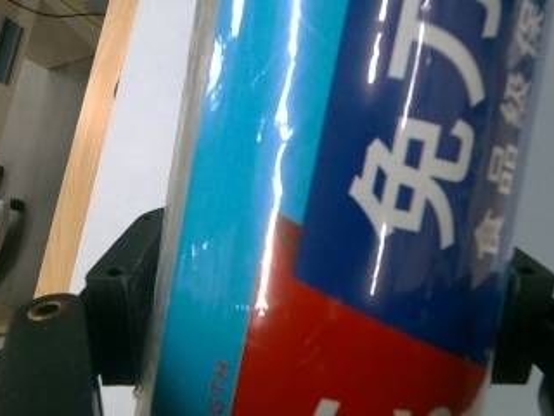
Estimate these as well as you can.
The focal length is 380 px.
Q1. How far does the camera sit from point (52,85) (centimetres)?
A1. 159.9

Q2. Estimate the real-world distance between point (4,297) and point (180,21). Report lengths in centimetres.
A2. 155.6

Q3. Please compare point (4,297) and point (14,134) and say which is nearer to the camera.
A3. point (4,297)

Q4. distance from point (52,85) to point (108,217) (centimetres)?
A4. 160.1

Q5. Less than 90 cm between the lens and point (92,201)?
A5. yep

